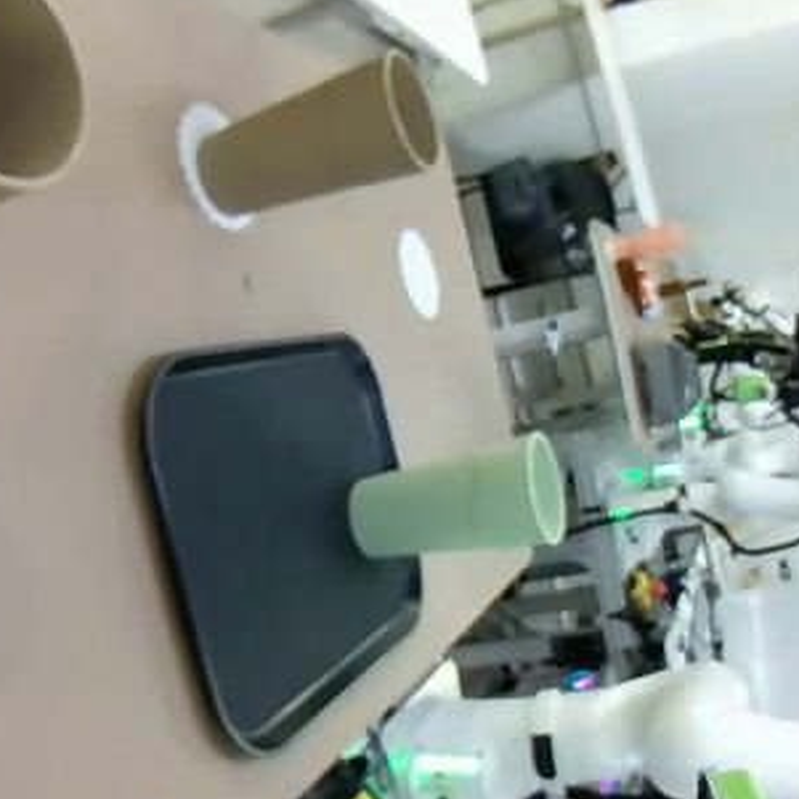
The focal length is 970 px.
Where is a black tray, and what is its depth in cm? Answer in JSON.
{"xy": [261, 434], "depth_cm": 67.9}
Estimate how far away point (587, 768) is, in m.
1.05
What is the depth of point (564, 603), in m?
2.94
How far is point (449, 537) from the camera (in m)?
0.74
